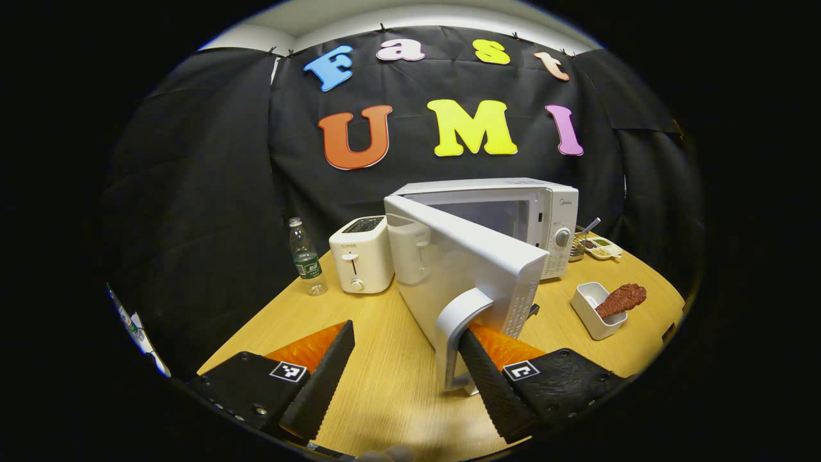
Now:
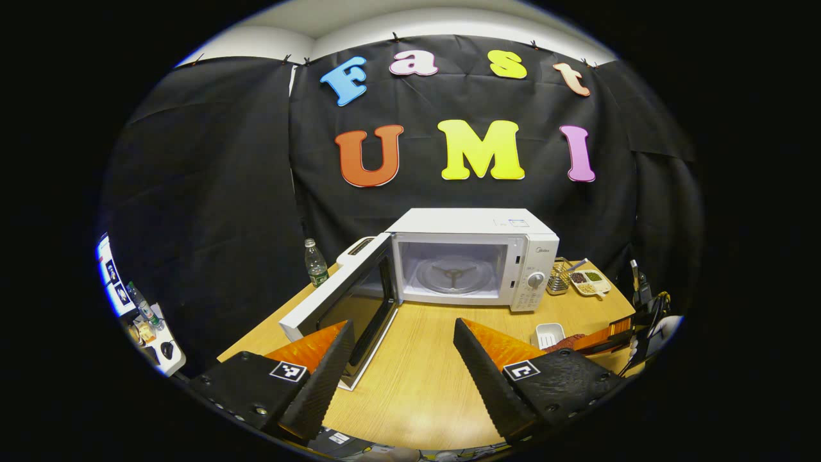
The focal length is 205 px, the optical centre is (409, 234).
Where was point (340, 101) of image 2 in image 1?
[324, 86]
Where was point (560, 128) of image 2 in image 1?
[546, 107]
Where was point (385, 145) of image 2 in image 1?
[373, 125]
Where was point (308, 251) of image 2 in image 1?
[294, 237]
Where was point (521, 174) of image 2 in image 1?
[514, 149]
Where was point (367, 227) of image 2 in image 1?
[354, 212]
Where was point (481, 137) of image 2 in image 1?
[471, 115]
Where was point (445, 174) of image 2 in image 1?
[438, 151]
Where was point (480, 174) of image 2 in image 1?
[473, 150]
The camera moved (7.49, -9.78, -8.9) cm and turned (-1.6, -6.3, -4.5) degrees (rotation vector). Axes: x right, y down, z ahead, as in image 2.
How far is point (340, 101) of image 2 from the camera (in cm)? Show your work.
Same point in image 1: (324, 86)
Lens distortion: too large to triangulate
Depth by eye ≈ 77.4 cm
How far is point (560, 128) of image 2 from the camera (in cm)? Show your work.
Same point in image 1: (546, 107)
Lens distortion: too large to triangulate
Depth by eye ≈ 61.2 cm
